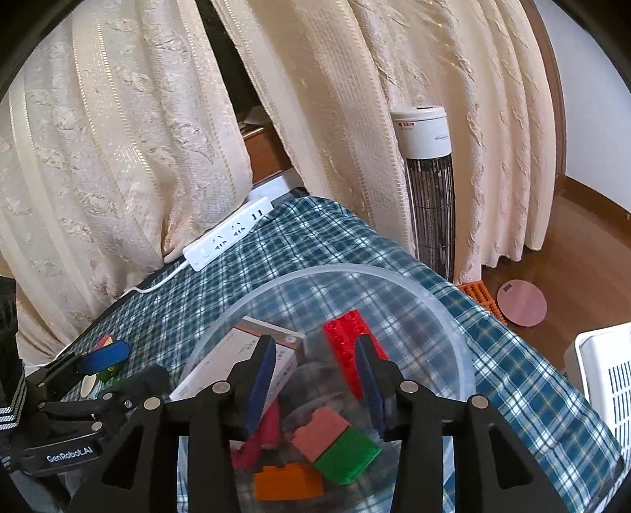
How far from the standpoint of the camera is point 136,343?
0.991ft

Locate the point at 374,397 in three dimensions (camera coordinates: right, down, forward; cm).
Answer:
(2.1, 4.4, 8.0)

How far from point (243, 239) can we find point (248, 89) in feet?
1.195

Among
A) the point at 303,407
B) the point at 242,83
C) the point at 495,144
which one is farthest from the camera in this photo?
the point at 495,144

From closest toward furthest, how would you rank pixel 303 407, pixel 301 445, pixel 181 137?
pixel 301 445 < pixel 303 407 < pixel 181 137

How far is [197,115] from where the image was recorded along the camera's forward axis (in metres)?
0.264

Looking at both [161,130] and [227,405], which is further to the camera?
[161,130]

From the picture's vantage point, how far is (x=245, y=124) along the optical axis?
0.431m

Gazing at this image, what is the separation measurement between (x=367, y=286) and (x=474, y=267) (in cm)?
78.9

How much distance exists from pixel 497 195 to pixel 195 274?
984mm

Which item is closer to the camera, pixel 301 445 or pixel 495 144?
pixel 301 445

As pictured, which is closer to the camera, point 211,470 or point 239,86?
point 211,470

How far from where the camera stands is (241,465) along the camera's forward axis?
0.407ft

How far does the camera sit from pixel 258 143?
438 mm

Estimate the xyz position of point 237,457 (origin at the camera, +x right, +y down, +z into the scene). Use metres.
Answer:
(-0.055, 0.125, 0.128)

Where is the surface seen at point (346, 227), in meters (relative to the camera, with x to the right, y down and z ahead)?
(0.040, -0.067, 0.321)

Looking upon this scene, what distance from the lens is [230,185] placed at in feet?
1.168

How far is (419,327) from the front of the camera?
17.7 centimetres

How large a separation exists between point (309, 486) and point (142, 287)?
541 mm

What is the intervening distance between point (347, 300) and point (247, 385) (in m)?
0.155

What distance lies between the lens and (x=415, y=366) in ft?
0.514

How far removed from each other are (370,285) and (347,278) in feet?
0.091

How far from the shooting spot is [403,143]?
1.254ft
